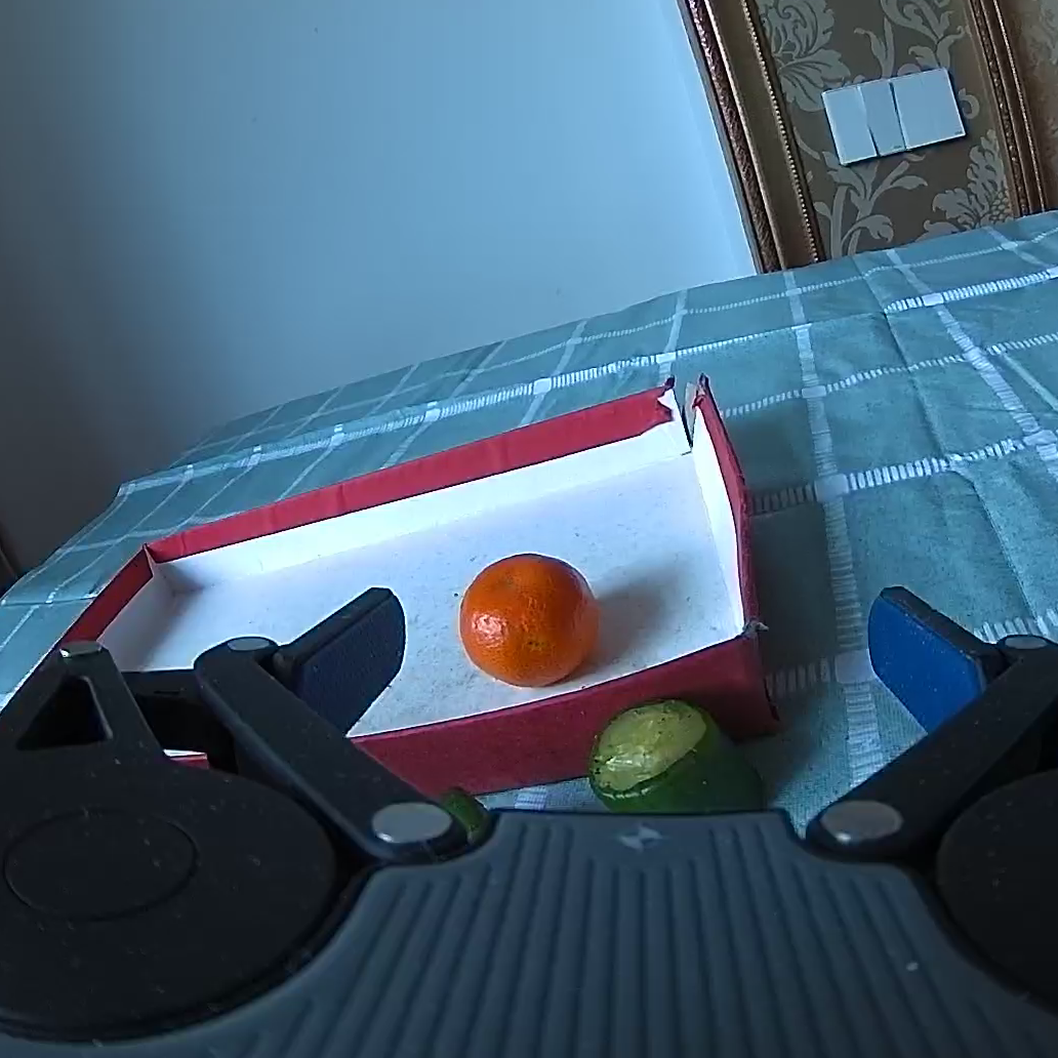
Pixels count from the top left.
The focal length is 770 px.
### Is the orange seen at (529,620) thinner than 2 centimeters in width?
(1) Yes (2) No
2

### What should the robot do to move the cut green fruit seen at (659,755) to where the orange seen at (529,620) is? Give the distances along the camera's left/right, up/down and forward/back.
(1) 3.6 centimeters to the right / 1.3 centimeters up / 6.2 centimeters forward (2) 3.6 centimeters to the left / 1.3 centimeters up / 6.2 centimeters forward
2

